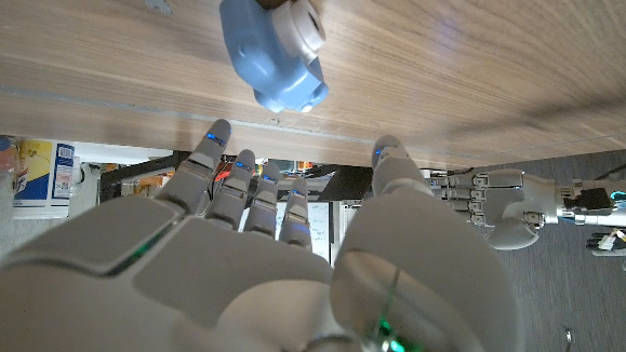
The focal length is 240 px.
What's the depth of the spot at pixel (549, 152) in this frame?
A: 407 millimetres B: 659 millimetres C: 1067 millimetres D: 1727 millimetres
B

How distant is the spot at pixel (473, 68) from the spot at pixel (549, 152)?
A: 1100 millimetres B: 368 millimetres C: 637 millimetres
C

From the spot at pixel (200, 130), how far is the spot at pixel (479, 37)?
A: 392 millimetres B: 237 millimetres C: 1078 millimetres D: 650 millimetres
A

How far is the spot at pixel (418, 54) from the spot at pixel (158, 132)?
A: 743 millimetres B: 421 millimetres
B

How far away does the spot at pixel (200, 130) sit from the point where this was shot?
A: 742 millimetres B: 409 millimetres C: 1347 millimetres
B

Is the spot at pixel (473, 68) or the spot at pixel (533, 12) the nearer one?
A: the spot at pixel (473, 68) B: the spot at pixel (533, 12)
B

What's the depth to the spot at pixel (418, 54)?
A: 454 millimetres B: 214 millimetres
B

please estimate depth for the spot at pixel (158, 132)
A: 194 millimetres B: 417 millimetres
B

